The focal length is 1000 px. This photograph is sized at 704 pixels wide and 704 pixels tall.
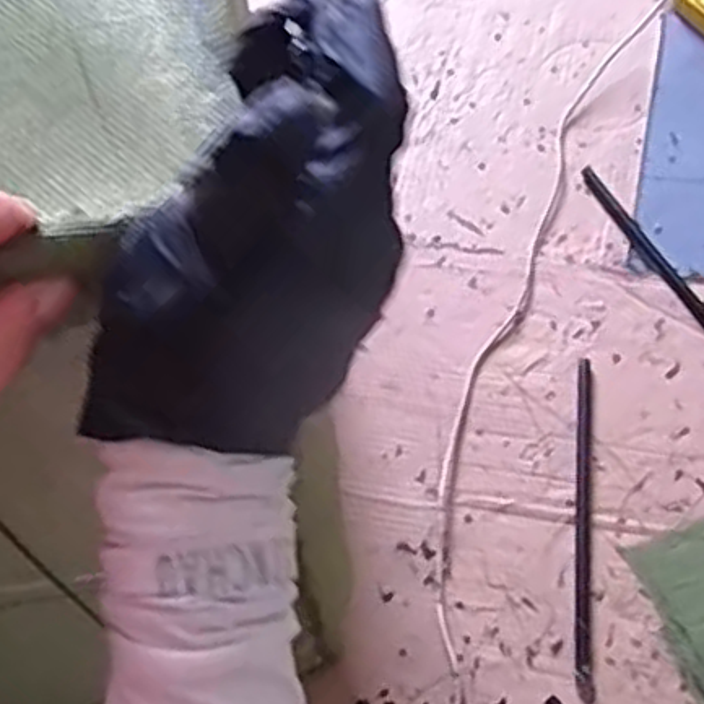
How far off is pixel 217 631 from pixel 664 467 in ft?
2.022

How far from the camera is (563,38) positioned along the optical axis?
1.056m

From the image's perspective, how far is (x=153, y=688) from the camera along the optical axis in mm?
276

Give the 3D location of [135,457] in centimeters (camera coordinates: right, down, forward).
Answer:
(-6.0, 2.9, 28.0)

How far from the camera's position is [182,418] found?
27.0 centimetres

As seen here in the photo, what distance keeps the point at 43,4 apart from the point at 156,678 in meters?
0.207

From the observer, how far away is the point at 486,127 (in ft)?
3.297

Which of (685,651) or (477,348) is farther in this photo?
(477,348)

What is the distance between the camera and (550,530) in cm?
79.5

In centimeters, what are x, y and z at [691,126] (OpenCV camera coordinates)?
(34.0, -22.6, 99.3)

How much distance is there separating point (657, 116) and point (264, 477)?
0.823 m

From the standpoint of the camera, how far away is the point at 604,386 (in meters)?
0.853

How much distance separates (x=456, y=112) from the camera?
1.016 meters

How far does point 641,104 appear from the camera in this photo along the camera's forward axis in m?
1.001

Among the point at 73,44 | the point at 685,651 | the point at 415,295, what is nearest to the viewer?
the point at 73,44

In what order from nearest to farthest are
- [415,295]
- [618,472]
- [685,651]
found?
[685,651] → [618,472] → [415,295]

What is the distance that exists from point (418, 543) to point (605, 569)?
147 mm

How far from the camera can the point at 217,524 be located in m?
0.283

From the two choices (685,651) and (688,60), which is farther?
(688,60)

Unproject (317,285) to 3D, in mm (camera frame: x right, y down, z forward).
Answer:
(-9, -18, 273)

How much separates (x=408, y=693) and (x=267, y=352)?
54.4cm

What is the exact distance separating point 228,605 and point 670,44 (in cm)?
92.5

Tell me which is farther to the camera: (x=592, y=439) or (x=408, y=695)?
(x=592, y=439)
